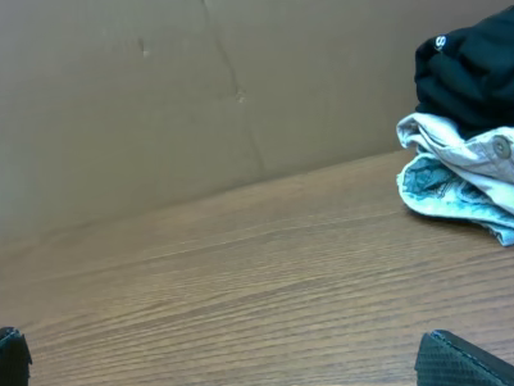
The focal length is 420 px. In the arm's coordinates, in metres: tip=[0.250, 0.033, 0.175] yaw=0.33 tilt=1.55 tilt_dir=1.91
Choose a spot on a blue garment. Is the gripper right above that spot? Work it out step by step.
Blue garment: pixel (437, 194)
Spot straight below the gripper: below the image
Error right in the image ~ 0.170 m
Error up in the image ~ 0.308 m
Image right, in the arm's axes = (cos(yaw), sin(yaw)) = (cos(0.33), sin(0.33)) = (0.946, 0.324)
Image up, in the arm's axes = (-sin(yaw), cos(yaw)) = (-0.324, 0.946)
Move = error right * image right + error up * image up = 0.170 * (0.946, 0.324) + 0.308 * (-0.324, 0.946) = (0.061, 0.346) m
Target = tip + move = (0.250, 0.033) + (0.061, 0.346) = (0.311, 0.379) m
Length of the move = sqrt(0.061**2 + 0.346**2) = 0.351 m
Lined up (within 0.02 m)? 0.351 >= 0.02, so no
